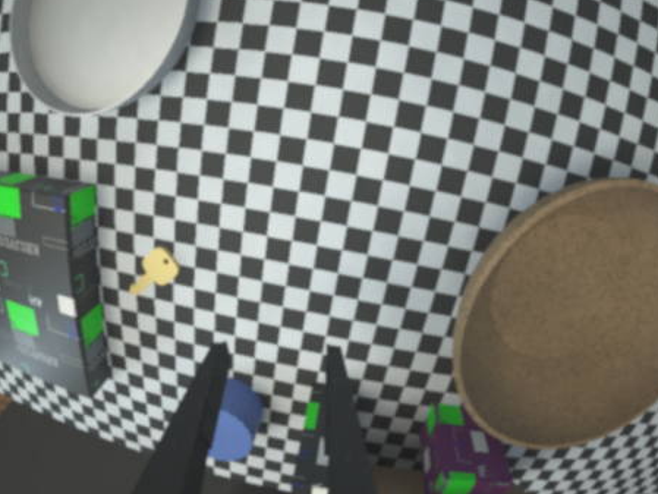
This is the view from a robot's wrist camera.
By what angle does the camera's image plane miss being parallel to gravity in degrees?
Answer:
around 69°
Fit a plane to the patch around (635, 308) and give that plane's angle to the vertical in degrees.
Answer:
around 43°
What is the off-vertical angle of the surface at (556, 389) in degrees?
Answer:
around 37°
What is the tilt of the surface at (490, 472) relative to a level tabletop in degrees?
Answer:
around 90°
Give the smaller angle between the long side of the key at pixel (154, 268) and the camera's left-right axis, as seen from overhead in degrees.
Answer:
around 37°
